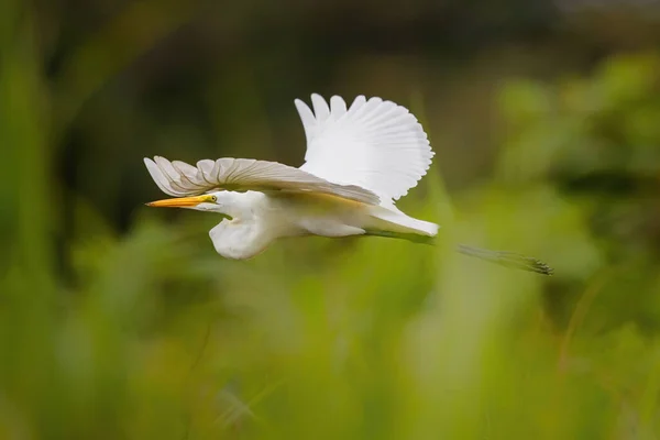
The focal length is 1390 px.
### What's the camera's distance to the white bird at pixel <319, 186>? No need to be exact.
2.1 m

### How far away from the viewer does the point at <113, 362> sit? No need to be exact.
2.2 m

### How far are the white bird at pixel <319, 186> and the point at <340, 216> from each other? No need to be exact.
0.2 m

